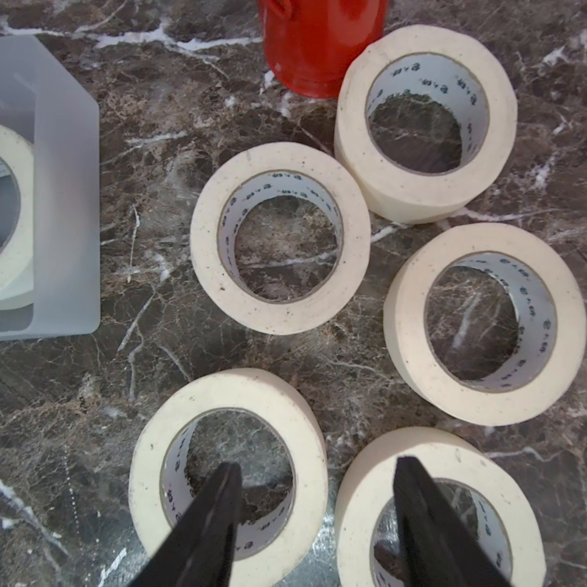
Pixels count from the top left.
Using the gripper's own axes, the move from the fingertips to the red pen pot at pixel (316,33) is 0 inches to the right, 5 inches up and 7 inches forward.
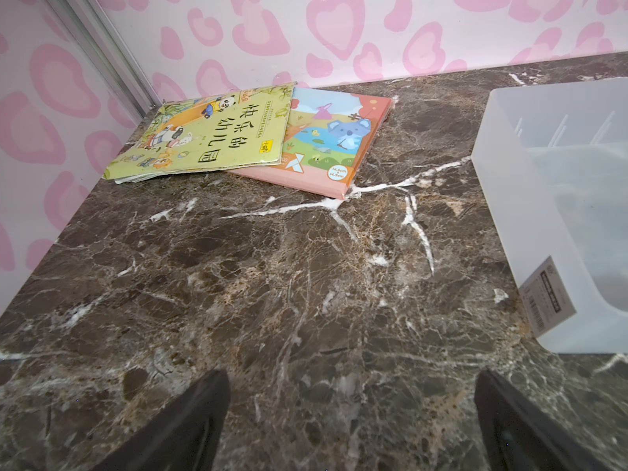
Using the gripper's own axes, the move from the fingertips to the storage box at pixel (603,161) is 8 inches to the right, 2 inches up and 6 inches forward.
